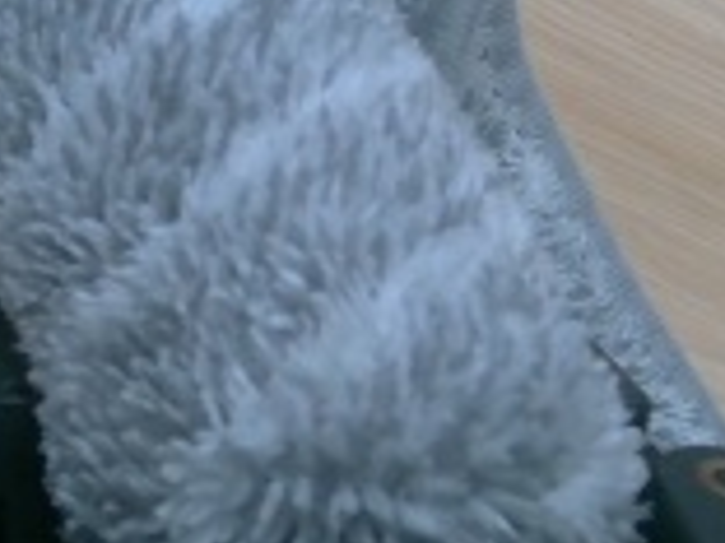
How far into the scene is the spot at [53, 285], counting from the camera? (in inches) Number only.
3.0

Camera distance of the spot at [290, 382]? (in inches) Number only.
2.8

Camera-to-spot at [290, 536] range? (in inches) Number only.
2.7

I need to know which of the spot at [657, 85] and the spot at [248, 364] is farther from the camera.
spot at [657, 85]

